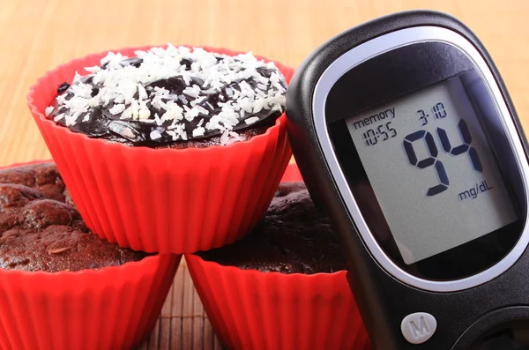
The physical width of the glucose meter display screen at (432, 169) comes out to 3.0 cm.
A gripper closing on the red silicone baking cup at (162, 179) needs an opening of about 5.9 cm.
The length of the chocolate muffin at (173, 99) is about 6.3 cm.
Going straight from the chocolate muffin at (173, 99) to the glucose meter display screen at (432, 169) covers 7.0 cm.
